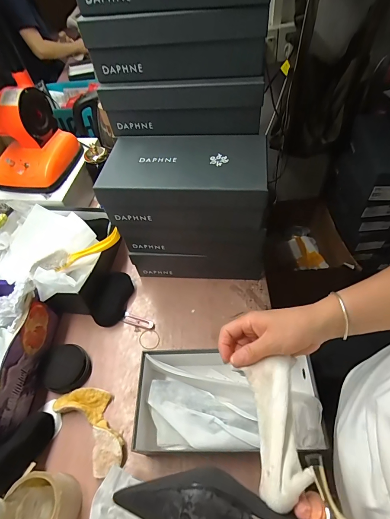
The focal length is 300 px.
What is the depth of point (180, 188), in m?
0.524
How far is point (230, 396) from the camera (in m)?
0.475
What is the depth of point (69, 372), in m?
0.609
